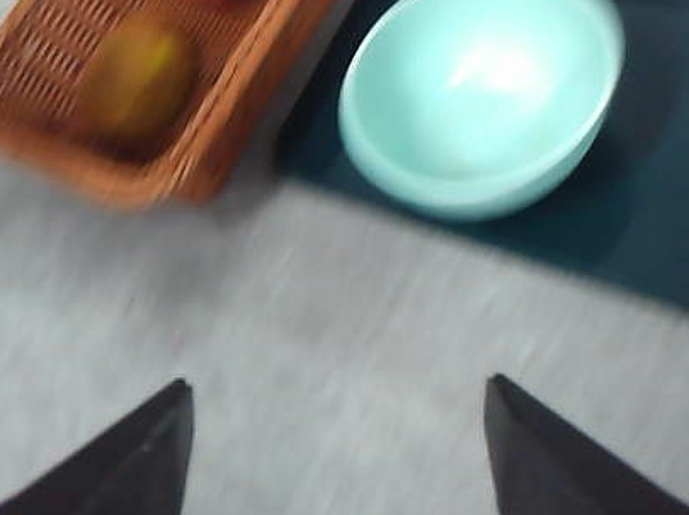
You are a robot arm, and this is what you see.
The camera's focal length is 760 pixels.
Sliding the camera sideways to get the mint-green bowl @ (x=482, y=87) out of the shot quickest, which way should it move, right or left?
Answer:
Left.
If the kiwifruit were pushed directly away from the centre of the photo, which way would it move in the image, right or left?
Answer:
Left.
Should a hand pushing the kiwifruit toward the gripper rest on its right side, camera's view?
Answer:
No.
